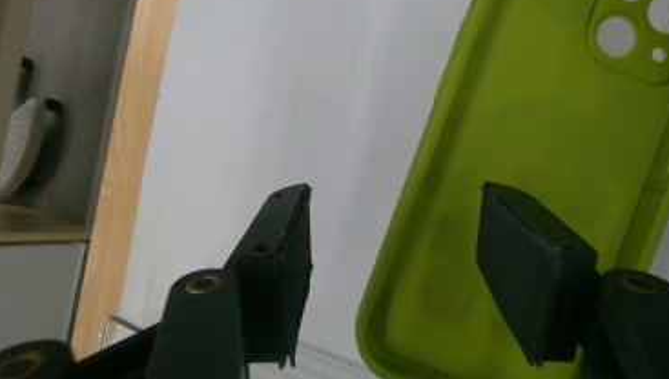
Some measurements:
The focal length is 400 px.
### how far away is the spot at pixel [400, 53] from the camera in this shot
(in inches) Reply in plain English.
The depth is 10.3 inches.

### Let me know how far beyond the spot at pixel [281, 376] the spot at pixel [93, 68] sits along the viewing direction. (in inches) Reply in plain English.
About 50.1 inches further away.

### Quick one: the spot at pixel [90, 259] or the spot at pixel [420, 208], which is farther out from the camera? Reply in plain English.
That's the spot at pixel [90, 259].

### How far away does the case at [535, 121] sit from the point where this was shot? (in inches) Reply in plain English.
Looks like 5.1 inches.

### Is the spot at pixel [212, 201] more remote from the camera than the spot at pixel [491, 28]?
Yep

### How much distance lies between the spot at pixel [420, 208] and the spot at pixel [281, 376], point to point? (in inches) Reply in plain English.
8.3 inches or so.

